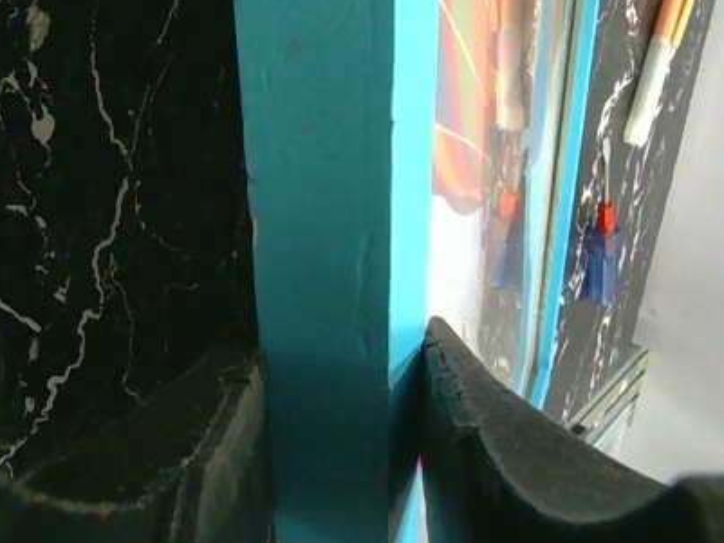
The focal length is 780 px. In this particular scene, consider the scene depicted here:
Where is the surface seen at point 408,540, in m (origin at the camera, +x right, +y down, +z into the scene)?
(0.009, 0.048, 0.144)

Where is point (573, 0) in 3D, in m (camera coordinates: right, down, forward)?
(0.106, -0.136, 0.385)

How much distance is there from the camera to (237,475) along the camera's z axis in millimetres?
94

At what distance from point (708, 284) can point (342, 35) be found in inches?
30.52

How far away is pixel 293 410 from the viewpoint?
12.4 cm

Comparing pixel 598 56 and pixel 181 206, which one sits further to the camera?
pixel 598 56

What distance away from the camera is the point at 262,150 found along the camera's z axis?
105mm

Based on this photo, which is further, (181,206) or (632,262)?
(632,262)

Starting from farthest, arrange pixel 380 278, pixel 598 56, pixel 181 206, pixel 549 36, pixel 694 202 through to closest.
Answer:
pixel 694 202 → pixel 598 56 → pixel 549 36 → pixel 181 206 → pixel 380 278

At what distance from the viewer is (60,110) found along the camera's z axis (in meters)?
0.175

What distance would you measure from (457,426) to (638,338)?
81.1 cm

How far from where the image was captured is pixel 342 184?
104 millimetres

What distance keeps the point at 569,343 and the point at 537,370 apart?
0.120 meters

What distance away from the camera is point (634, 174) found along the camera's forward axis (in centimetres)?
61.0

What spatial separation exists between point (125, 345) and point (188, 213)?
4.0 cm

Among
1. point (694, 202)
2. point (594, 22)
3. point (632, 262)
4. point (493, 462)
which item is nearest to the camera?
point (493, 462)

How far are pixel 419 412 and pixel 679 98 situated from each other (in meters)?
0.618

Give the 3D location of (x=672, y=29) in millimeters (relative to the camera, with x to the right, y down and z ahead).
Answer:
(216, -168, 533)

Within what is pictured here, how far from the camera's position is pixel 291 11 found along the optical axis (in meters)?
0.095

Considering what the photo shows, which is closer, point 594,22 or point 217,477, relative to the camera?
point 217,477

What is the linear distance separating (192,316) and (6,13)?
10.4 cm

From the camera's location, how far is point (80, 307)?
0.198 m

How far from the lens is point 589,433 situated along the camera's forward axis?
739 millimetres
